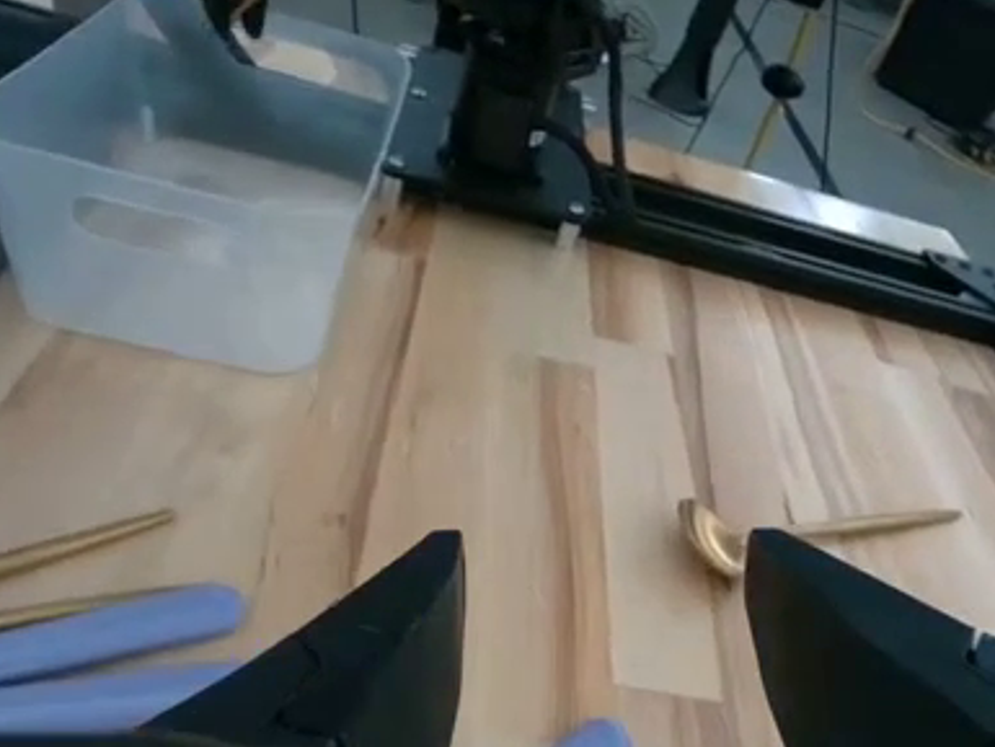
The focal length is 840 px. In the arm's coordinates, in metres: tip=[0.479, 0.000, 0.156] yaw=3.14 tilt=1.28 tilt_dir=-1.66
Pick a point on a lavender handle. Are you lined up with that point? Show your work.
Lavender handle: pixel (179, 616)
Where the gripper would land if lowered vertically: below the image
Gap right in the image ≈ -0.081 m
Gap up in the image ≈ 0.088 m
Image right, in the arm's axes = (cos(yaw), sin(yaw)) = (cos(3.14), sin(3.14)) = (-1.000, 0.002)
Image up, in the arm's axes = (-sin(yaw), cos(yaw)) = (-0.002, -1.000)
Move = gap right * image right + gap up * image up = -0.081 * (-1.000, 0.002) + 0.088 * (-0.002, -1.000) = (0.081, -0.088) m
New position = tip + move = (0.479, 0.000) + (0.081, -0.088) = (0.560, -0.088) m
Distance to move = sqrt(0.081^2 + (-0.088)^2) = 0.120 m
Lined up (within 0.02 m)? 0.120 >= 0.02, so no
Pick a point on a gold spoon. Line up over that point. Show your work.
Gold spoon: pixel (714, 538)
Where the gripper would land if lowered vertically: below the image
Gap right in the image ≈ 0.104 m
Gap up in the image ≈ 0.160 m
Image right, in the arm's axes = (cos(yaw), sin(yaw)) = (cos(3.14), sin(3.14)) = (-1.000, 0.002)
Image up, in the arm's axes = (-sin(yaw), cos(yaw)) = (-0.002, -1.000)
Move = gap right * image right + gap up * image up = 0.104 * (-1.000, 0.002) + 0.160 * (-0.002, -1.000) = (-0.104, -0.160) m
New position = tip + move = (0.479, 0.000) + (-0.104, -0.160) = (0.375, -0.160) m
Distance to move = sqrt((-0.104)^2 + (-0.160)^2) = 0.191 m
Lined up already (within 0.02 m)? 0.191 >= 0.02, so no
